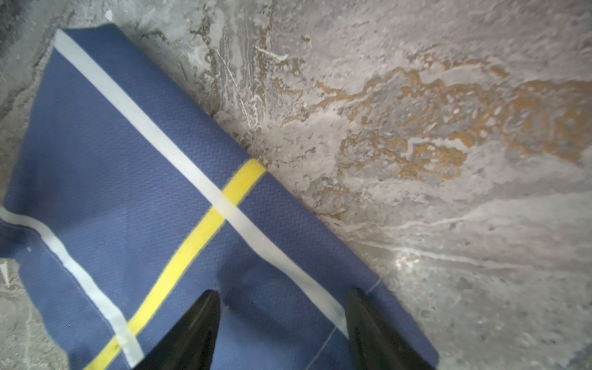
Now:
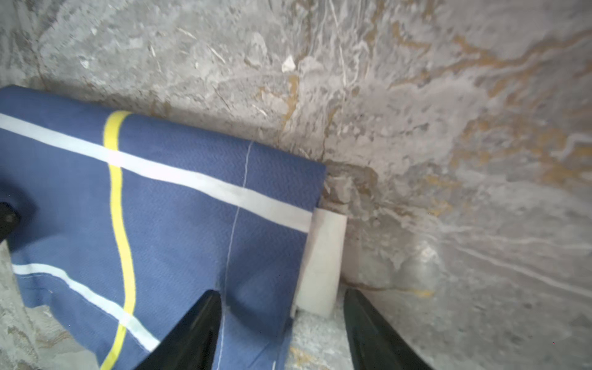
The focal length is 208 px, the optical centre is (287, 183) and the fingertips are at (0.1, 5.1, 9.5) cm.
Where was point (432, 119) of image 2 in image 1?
[317, 143]
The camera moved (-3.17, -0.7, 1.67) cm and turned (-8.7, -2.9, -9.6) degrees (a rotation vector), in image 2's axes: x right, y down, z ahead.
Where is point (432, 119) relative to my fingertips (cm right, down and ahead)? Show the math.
In image 1: (317, 143)
Lens distortion: small
Without the rotation = (317, 143) rotated by (8.7, 2.9, 9.6) degrees = (339, 115)
Disparity in x = 339 - 432 = -93 px
Pixels from centre = 339 - 287 = 52 px
Depth = (focal length * move right - pixels from centre * move ahead) / disparity = (208 * (-3.17) - 52 * 1.67) / (-93) = (-659.36 - 86.84) / (-93) = -746.2 / (-93) = 8.0 cm
Right of the camera ≈ 5.6 cm
Down from the camera ≈ -2.3 cm
From the fingertips = (right, down, depth) - fingertips = (5.6, -2.3, 8.0) - (0.1, 5.1, 9.5) = (5.5, -7.4, -1.5) cm
Between the fingers? no
